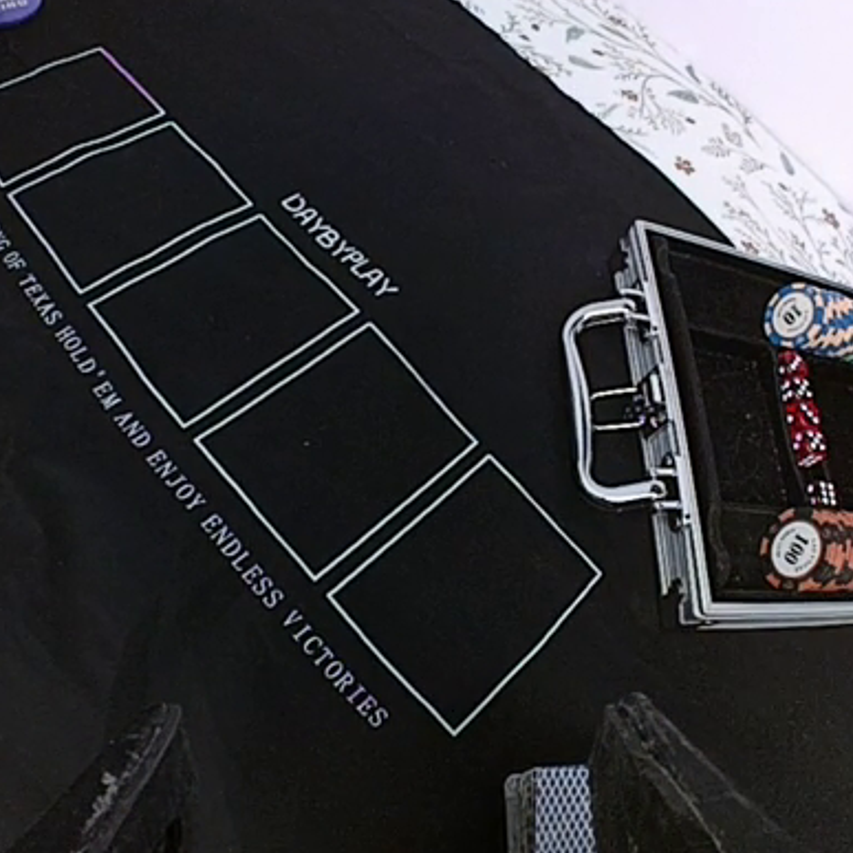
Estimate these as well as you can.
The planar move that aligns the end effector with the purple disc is 22.6 cm to the left and 11.7 cm up.
